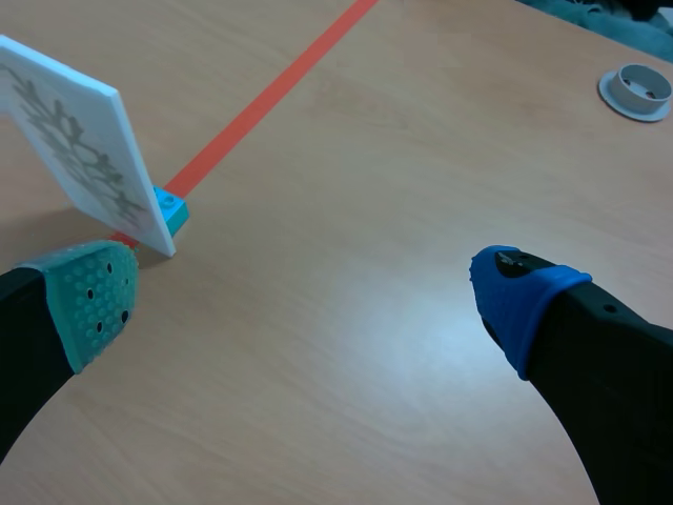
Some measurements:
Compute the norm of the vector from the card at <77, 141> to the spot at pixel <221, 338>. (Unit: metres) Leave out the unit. 0.151
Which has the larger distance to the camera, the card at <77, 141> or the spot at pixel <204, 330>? spot at pixel <204, 330>
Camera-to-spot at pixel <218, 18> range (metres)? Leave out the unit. 0.456
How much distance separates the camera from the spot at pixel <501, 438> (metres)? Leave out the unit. 0.275
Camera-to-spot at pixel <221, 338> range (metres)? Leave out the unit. 0.289
